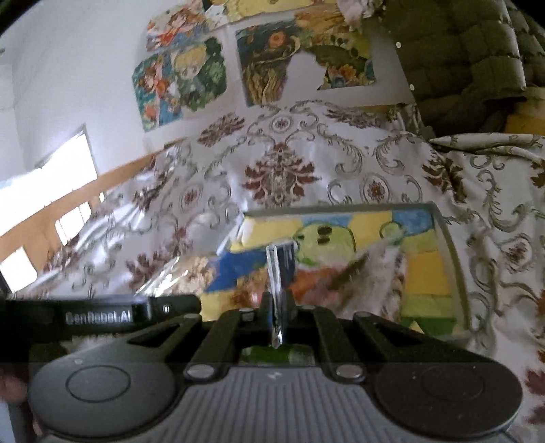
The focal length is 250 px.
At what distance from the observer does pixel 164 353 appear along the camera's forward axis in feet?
0.197

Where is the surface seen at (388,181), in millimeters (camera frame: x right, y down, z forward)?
(217, -106, 446)

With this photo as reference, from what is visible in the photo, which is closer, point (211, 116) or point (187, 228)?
point (187, 228)

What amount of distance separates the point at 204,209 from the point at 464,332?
0.486m

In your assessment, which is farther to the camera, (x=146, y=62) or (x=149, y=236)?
(x=146, y=62)

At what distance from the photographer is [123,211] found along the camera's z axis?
526 millimetres

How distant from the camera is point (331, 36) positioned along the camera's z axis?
737mm

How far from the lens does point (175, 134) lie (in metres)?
1.050

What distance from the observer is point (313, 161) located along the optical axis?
522mm

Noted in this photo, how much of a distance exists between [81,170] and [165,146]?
0.811 metres

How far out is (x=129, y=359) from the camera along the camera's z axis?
2.14 inches

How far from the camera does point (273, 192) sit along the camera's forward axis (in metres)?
0.510

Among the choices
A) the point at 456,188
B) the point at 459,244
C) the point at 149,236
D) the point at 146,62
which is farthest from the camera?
the point at 146,62

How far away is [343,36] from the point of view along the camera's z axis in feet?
2.390

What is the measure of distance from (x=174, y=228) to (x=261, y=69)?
76.2cm

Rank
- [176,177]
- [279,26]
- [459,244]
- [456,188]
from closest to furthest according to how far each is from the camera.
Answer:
[459,244] < [456,188] < [176,177] < [279,26]

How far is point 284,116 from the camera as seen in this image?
62.6 cm

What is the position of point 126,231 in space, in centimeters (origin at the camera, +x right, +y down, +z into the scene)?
(-33.3, -1.2, 49.6)

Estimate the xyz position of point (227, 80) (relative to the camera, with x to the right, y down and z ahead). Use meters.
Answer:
(-0.205, -0.653, 0.898)

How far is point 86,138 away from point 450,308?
1767 millimetres

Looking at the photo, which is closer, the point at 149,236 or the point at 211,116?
the point at 149,236

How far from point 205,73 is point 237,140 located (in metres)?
0.566

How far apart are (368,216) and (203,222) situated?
12.30 inches
